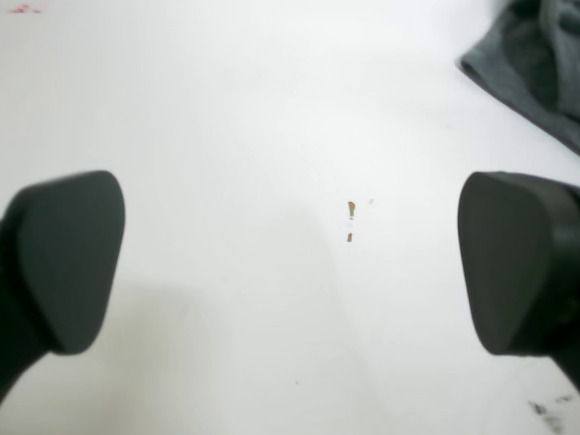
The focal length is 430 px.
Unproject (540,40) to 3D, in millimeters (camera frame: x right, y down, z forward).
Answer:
(152, -107, 255)

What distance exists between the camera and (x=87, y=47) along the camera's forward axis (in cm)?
30.1

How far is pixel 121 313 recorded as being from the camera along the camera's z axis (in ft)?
0.695

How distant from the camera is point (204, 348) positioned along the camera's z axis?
200mm

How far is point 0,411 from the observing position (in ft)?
0.648

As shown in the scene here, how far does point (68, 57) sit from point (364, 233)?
0.238m

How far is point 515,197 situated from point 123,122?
9.65 inches

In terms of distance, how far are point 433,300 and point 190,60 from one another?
0.213 metres

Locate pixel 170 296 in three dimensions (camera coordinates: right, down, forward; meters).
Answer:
(-0.059, 0.039, 0.213)

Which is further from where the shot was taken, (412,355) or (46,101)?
(46,101)

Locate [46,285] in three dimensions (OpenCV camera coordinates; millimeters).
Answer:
(-42, 12, 74)

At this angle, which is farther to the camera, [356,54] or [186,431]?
[356,54]

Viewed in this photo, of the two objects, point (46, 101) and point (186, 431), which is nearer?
point (186, 431)

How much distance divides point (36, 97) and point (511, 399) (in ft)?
1.051

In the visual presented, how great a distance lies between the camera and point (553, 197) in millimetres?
69

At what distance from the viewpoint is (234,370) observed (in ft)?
0.635

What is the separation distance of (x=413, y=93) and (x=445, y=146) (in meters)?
0.041

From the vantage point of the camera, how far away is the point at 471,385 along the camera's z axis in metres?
0.179

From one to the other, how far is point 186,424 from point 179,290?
62 mm

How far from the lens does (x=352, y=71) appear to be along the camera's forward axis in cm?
26.5

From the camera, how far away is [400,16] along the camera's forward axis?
282 mm
